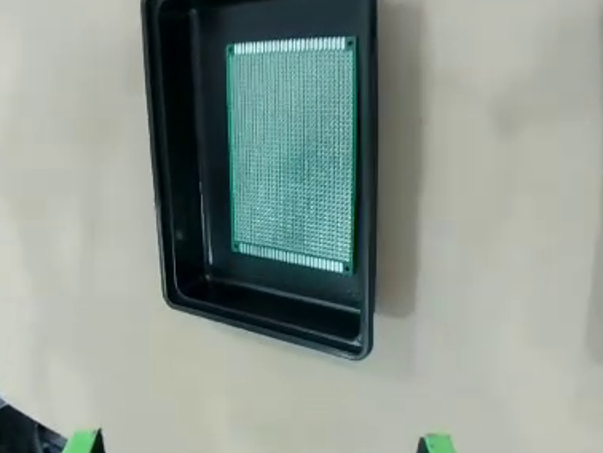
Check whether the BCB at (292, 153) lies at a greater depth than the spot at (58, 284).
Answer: No.
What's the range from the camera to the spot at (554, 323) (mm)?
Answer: Roughly 240 millimetres from the viewpoint.
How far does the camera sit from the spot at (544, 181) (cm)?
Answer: It's about 23.2 centimetres away.
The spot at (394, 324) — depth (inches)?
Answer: Estimated at 11.2 inches.
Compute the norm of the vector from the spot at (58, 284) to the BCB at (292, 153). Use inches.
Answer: Just about 10.3 inches.
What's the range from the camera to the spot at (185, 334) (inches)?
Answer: Looks like 14.5 inches.
